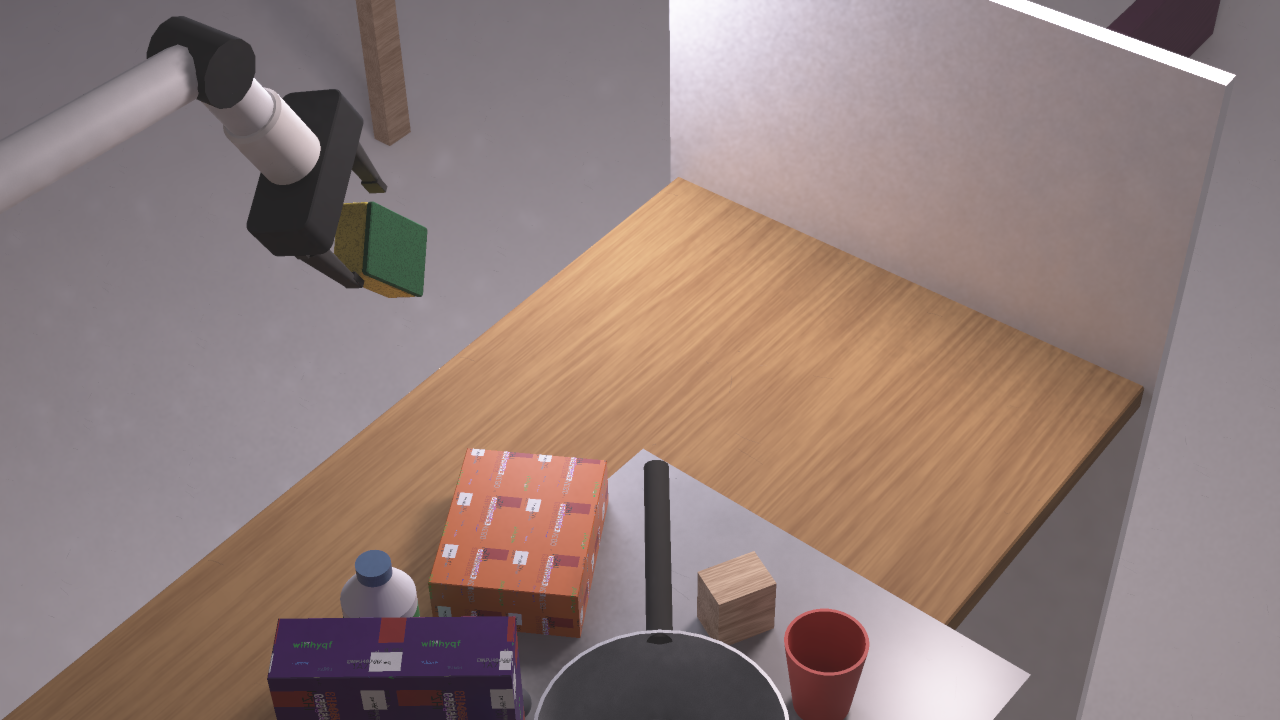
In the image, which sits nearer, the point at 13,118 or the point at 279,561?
the point at 279,561

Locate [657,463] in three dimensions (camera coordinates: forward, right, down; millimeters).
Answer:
(1602, 15, 89)

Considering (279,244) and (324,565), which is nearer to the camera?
(279,244)

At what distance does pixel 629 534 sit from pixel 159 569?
4.400 ft

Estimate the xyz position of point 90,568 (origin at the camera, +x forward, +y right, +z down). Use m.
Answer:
(2.854, -0.846, 0.321)

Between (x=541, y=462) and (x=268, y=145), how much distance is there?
0.43 meters

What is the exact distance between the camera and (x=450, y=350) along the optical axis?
3212 mm

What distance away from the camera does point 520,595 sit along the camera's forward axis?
1.62 metres

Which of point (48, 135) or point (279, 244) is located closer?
point (48, 135)

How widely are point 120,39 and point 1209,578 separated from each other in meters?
2.50

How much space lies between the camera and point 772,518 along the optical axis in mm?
1749

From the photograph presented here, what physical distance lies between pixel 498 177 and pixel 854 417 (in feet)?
6.05

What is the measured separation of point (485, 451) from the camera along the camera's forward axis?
174.0 centimetres

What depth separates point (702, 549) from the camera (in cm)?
172.1

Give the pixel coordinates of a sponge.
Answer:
(382, 249)

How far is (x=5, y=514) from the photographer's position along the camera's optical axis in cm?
294.1

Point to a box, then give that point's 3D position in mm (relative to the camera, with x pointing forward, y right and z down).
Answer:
(521, 540), at (1657, -106, 161)

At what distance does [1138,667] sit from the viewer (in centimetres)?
268.4

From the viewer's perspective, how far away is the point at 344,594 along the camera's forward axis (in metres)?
1.56
